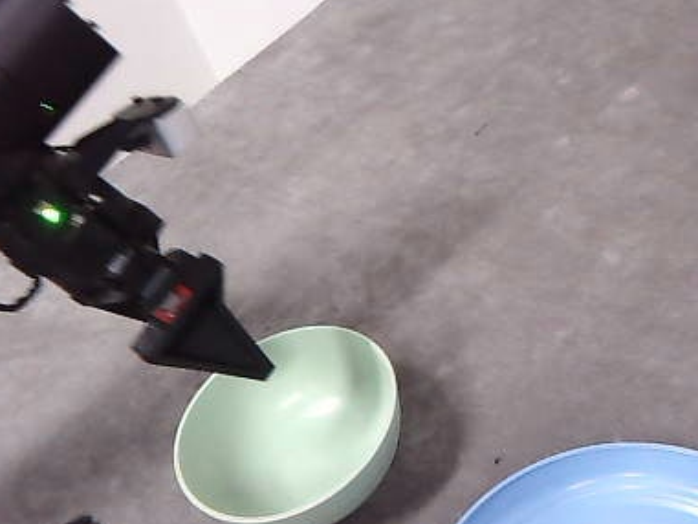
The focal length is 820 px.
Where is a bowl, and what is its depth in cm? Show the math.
Pixel: (283, 455)
Edge pixels: (197, 504), (391, 366)
Size in the image = √((391 − 197)² + (504 − 366)²) = 238 px
Physical size ≈ 13.6 cm
Depth = focal length × physical size ÷ size in the image = 820 × 13.6 ÷ 238 = 46.9 cm
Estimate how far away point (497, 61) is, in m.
0.748
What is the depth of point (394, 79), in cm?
78.2
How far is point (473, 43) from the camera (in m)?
0.782
